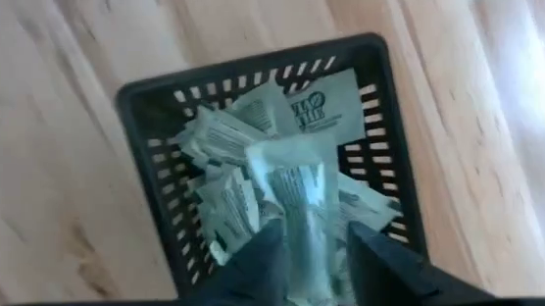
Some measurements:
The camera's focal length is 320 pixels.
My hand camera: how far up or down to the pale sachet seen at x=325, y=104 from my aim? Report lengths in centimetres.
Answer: 3.4 centimetres up.
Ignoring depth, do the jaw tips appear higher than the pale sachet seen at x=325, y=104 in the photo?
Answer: No.
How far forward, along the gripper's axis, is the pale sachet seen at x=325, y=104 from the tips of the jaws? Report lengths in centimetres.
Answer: 6.1 centimetres.
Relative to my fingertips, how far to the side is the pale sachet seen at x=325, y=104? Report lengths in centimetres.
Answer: 0.7 centimetres right.
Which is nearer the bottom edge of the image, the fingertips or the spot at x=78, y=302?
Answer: The spot at x=78, y=302.
